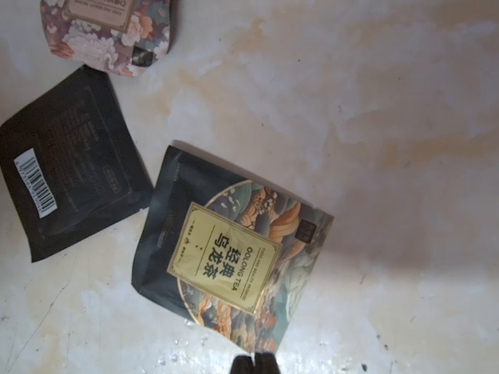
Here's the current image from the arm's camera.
(1) If x increases rightward in the image, is the image x of the black barcode sachet at pixel [68, 179] minus the image x of the oolong sachet at pixel [229, 249] negative or positive?
Solution: negative
(2) Shifting the oolong sachet at pixel [229, 249] which way, left or right in the camera view, would widen the horizontal gap between it and the floral sachet at pixel [108, 18]?
Solution: right
(3) If the floral sachet at pixel [108, 18] slid sideways at a constant speed, which way, right or left, would get it out of the photo later?
Solution: right
